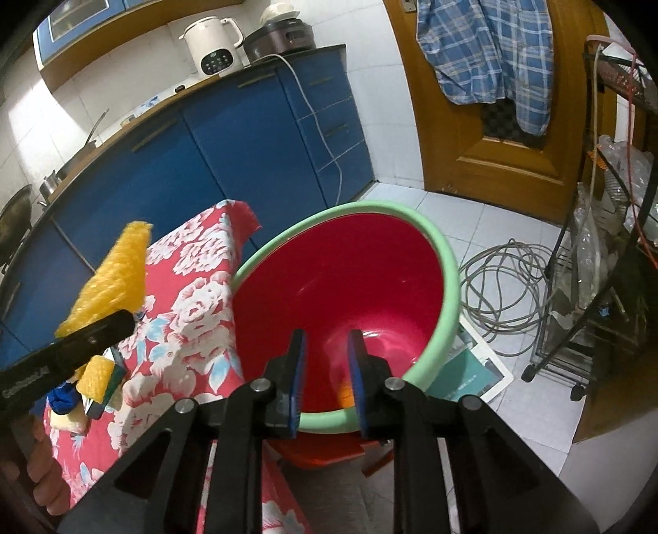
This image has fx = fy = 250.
(1) What's the spatial distance between point column 421, row 410 and point column 474, row 251?
A) 939 mm B) 3202 mm C) 5913 mm D) 1734 mm
Solution: A
(2) Camera-to-point column 474, row 251 range?
A) 114 mm B) 430 mm C) 221 mm D) 834 mm
Solution: D
(3) Depth reading at point column 318, row 178?
A) 1863 mm B) 1015 mm C) 3421 mm
Solution: B
(4) Find the depth of point column 305, row 428.
A) 155 mm B) 249 mm
Solution: A
(5) How far back from the lens is point column 367, row 185?
A) 1289 mm B) 2822 mm
Solution: A
(6) What's the camera's distance to point column 421, row 410?
A) 311 mm B) 108 mm C) 64 mm D) 184 mm
Solution: C
(7) Which of point column 337, row 447 and point column 180, row 165 is the camera farther from?
A) point column 337, row 447 B) point column 180, row 165
Solution: B
